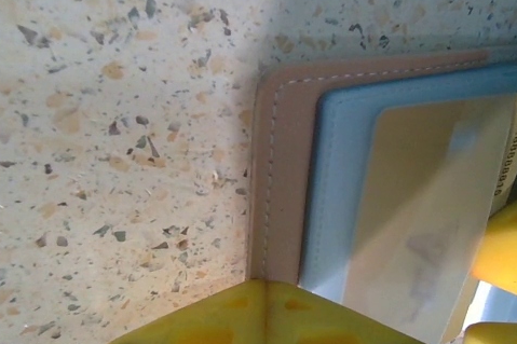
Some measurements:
[request] What's the horizontal offset of the open card holder seen at [281, 162] from the tool tip in this view?
[reply] Right 0.003 m.
[request] How much farther forward along the tool axis is the open card holder seen at [281, 162] than the fingertips?
[reply] 0.005 m.
[request] you need to point at the open card holder seen at [281, 162] - up or down in your camera picture?
1. down
2. up
[reply] 2
